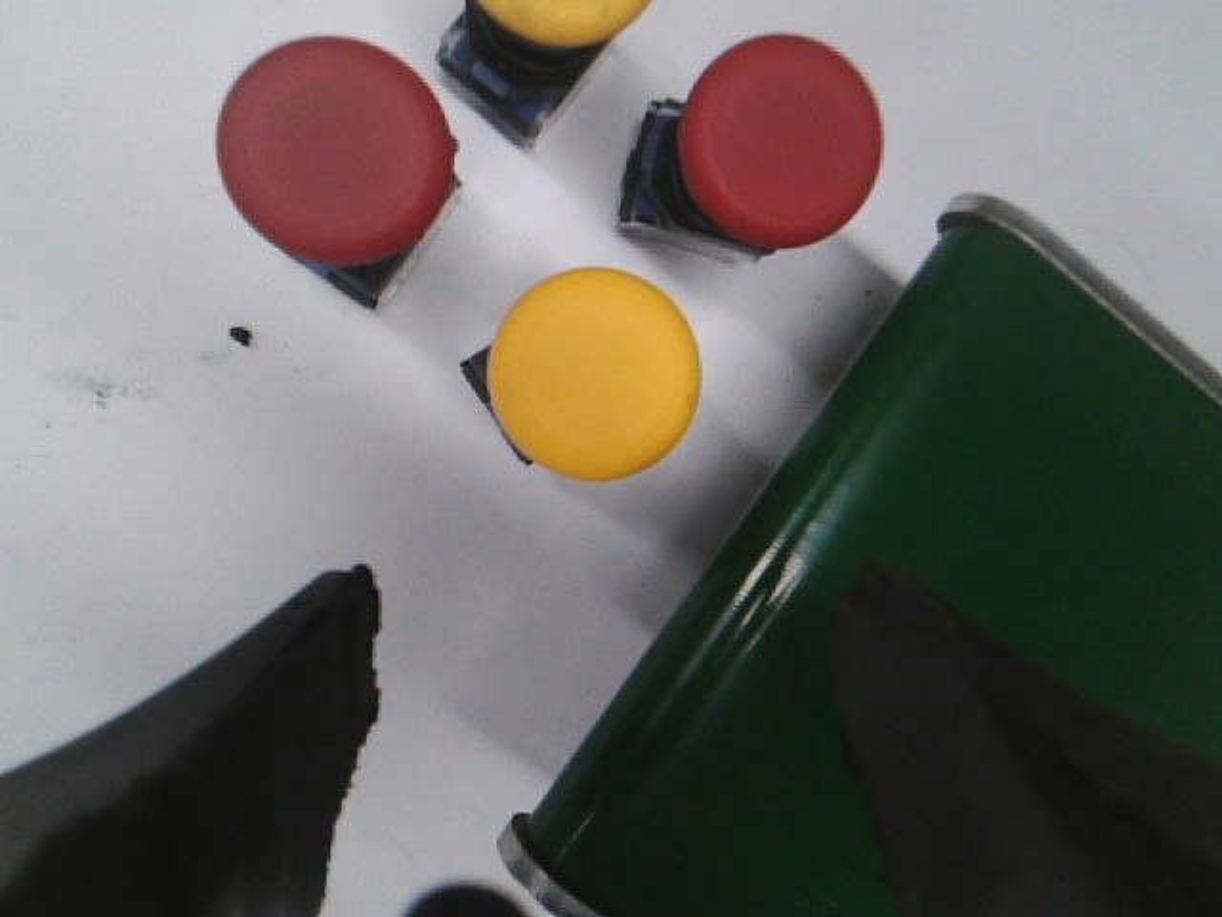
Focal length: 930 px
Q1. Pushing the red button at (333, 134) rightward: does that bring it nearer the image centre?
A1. yes

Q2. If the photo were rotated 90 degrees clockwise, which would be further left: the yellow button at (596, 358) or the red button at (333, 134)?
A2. the yellow button

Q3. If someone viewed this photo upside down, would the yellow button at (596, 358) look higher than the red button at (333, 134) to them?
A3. yes

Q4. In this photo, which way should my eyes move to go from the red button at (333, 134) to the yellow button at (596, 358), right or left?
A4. right

